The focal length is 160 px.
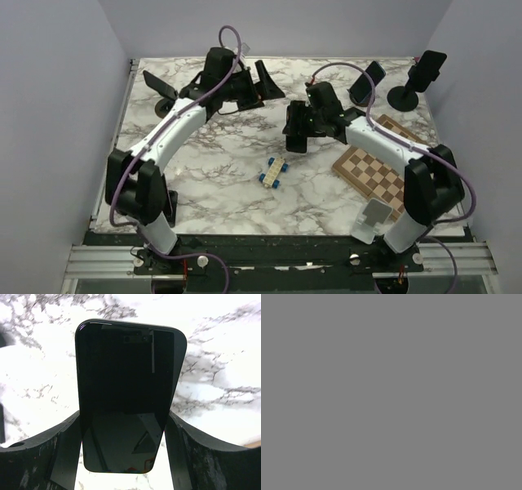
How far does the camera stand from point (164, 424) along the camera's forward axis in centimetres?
13.3

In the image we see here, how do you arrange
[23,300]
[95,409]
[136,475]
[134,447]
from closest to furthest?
[95,409] < [134,447] < [136,475] < [23,300]

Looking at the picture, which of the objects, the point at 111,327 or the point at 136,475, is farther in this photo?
the point at 136,475

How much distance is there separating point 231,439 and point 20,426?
0.446 m

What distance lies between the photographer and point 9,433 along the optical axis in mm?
411

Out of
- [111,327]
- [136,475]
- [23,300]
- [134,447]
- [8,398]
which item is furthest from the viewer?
[8,398]

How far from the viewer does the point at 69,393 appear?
1.020 ft

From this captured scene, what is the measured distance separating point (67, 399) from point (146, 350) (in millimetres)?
255

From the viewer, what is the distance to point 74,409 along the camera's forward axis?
313mm

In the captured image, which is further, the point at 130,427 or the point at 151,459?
the point at 151,459

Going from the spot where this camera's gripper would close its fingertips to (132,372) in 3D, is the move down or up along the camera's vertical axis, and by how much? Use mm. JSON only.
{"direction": "up", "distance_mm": 34}

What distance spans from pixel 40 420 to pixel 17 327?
0.663ft

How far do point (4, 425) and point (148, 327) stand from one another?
1.579 feet

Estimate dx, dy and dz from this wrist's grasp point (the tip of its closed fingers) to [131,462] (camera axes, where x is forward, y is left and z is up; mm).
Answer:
(2, -6, -46)

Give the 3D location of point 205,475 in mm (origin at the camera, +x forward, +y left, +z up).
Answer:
(66, -31, -34)

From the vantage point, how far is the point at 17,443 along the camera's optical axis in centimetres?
7.7

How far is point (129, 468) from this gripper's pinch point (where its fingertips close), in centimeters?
5.4

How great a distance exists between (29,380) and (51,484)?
1.086 ft

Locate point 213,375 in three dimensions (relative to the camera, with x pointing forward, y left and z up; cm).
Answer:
(21.3, -11.0, 2.3)

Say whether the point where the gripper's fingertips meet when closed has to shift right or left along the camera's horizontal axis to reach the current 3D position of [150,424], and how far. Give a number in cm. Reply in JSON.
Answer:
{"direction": "right", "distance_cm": 2.1}

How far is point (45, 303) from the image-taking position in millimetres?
294

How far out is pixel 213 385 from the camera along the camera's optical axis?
8.48 inches

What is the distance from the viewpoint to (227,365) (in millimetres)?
205

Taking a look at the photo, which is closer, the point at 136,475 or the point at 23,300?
the point at 136,475

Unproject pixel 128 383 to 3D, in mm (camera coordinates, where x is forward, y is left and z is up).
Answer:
(114, 2, 7)

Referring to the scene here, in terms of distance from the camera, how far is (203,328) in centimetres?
20.8

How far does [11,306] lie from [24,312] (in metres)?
0.039
